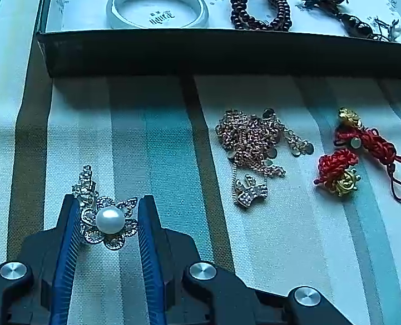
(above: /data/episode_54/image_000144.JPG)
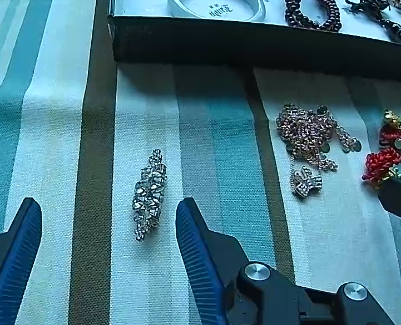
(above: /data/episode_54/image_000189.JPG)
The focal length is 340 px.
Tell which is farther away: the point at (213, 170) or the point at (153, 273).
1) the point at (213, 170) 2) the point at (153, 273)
1
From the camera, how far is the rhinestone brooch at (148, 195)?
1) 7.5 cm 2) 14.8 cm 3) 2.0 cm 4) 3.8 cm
2
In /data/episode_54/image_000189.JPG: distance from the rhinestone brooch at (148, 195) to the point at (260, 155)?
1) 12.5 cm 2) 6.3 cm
2
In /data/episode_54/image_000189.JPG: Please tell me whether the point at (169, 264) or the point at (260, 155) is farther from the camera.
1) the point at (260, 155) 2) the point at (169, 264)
1
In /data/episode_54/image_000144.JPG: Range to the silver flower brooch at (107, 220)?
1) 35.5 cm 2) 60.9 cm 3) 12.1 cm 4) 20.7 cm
3
